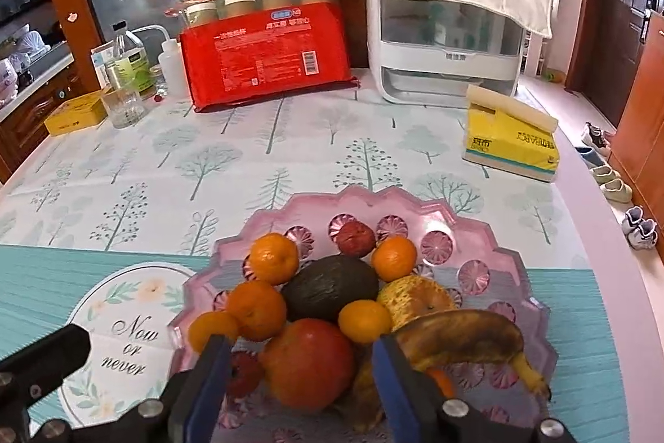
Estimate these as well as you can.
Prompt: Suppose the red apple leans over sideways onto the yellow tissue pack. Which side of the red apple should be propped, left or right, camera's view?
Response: right

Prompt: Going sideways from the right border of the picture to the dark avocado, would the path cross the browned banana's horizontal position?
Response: yes

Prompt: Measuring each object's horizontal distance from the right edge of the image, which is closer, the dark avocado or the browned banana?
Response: the browned banana

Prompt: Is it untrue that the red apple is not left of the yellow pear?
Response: yes

